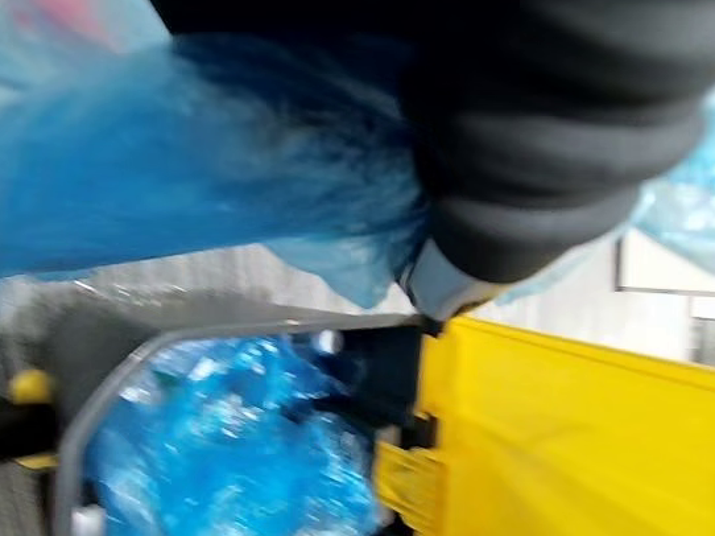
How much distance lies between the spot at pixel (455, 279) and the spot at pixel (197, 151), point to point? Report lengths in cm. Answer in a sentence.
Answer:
The straight-line distance between the spot at pixel (455, 279) and the spot at pixel (197, 151) is 5.5 cm.
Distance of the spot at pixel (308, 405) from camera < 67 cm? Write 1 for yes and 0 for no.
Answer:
1
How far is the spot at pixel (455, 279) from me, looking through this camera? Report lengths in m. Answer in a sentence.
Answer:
In camera coordinates, the spot at pixel (455, 279) has a depth of 0.073 m.
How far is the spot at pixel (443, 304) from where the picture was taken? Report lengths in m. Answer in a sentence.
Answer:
Measured from the camera, the spot at pixel (443, 304) is 0.082 m away.
